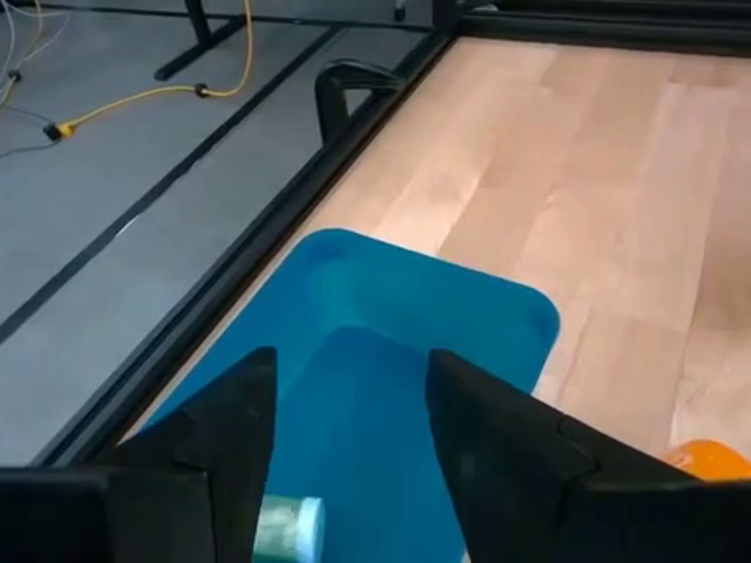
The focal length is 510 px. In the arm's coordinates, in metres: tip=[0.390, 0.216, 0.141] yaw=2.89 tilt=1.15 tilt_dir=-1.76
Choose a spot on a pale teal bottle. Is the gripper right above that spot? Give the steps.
Pale teal bottle: pixel (283, 526)
Spot straight below the gripper: below the image
Offset right in the image ≈ -0.039 m
Offset up in the image ≈ 0.015 m
Image right, in the arm's axes = (cos(yaw), sin(yaw)) = (cos(2.89), sin(2.89)) = (-0.969, 0.249)
Image up, in the arm's axes = (-sin(yaw), cos(yaw)) = (-0.249, -0.969)
Move = offset right × image right + offset up × image up = -0.039 × (-0.969, 0.249) + 0.015 × (-0.249, -0.969) = (0.034, -0.024) m
New position = tip + move = (0.390, 0.216) + (0.034, -0.024) = (0.424, 0.192) m
Length of the move = √(0.034² + (-0.024)²) = 0.042 m
Lined up (within 0.02 m)? 0.042 ≥ 0.02, so no
